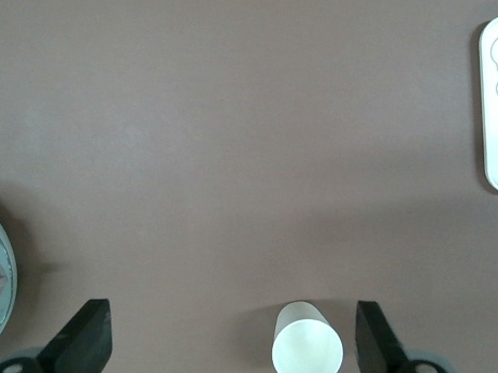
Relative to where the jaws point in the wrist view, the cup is 153 millimeters down.
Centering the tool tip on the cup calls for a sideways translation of 60 millimeters right.
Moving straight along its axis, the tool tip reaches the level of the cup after 264 millimeters.
